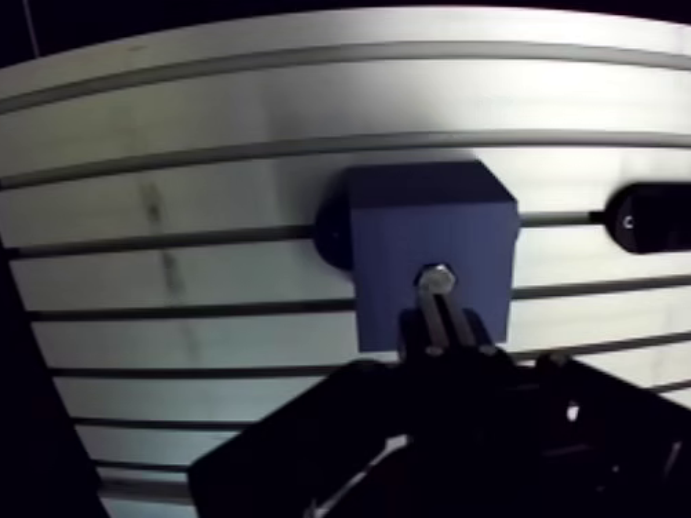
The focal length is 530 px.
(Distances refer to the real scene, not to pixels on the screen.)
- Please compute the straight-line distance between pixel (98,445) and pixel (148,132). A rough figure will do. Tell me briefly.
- I'd say 269 mm.
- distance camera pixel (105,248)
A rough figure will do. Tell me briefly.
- That's 317 mm.
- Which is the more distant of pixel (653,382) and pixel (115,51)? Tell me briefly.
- The more distant is pixel (653,382).
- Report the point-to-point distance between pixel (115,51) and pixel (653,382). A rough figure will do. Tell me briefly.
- Roughly 440 mm in a straight line.
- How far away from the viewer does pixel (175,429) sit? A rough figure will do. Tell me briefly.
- The depth is 378 mm.
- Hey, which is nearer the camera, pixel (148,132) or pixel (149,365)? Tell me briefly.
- It's pixel (148,132).
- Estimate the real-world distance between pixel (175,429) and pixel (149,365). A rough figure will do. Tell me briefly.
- About 63 mm, straight-line.
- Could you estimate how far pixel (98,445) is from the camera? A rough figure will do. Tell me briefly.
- About 388 mm from the camera.
